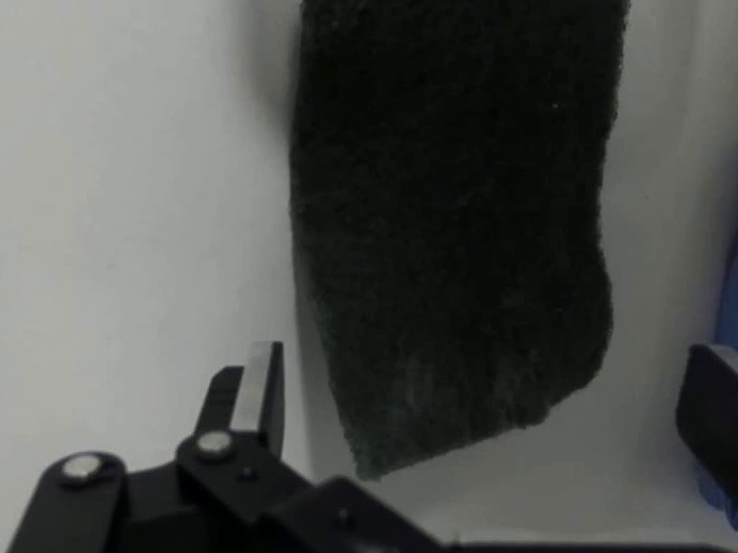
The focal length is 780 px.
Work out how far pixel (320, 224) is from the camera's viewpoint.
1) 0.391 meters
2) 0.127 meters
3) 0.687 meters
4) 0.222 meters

4) 0.222 meters

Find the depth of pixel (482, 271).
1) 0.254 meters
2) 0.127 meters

1) 0.254 meters

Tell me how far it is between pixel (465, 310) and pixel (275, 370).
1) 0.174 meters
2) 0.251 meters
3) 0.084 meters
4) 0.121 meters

4) 0.121 meters

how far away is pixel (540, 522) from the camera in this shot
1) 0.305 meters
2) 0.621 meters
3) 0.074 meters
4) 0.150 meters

1) 0.305 meters

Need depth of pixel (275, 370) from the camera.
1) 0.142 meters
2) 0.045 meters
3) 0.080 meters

1) 0.142 meters

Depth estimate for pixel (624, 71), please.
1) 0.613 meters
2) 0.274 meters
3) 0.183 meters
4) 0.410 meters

2) 0.274 meters

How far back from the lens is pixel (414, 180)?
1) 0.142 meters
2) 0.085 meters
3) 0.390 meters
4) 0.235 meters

4) 0.235 meters

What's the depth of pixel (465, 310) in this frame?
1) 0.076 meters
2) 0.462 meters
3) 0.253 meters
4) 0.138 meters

3) 0.253 meters

